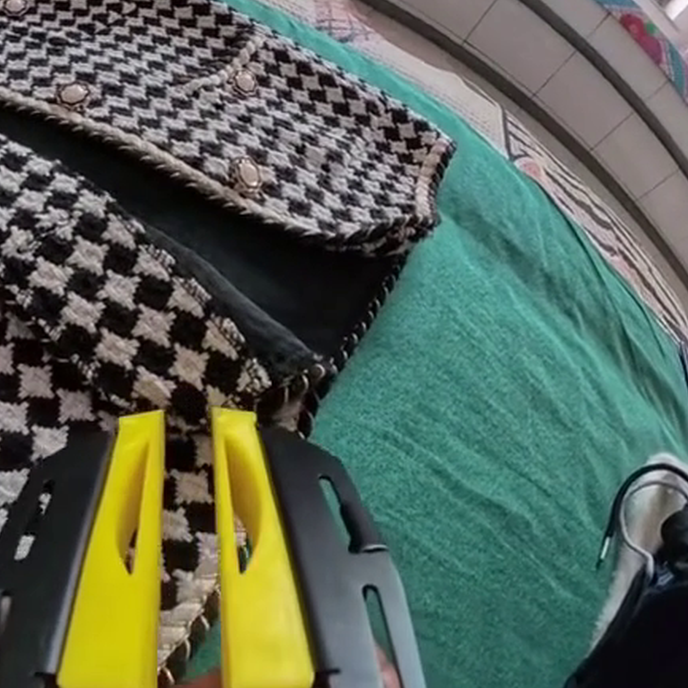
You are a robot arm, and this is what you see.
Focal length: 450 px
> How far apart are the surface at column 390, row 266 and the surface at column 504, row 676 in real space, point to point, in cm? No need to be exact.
About 25 cm
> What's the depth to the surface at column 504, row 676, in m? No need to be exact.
About 0.22 m
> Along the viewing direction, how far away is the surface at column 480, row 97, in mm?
About 589 mm
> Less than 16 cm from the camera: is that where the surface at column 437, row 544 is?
No
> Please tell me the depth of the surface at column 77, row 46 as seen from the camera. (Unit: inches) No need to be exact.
About 10 in
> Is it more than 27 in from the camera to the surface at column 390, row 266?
No
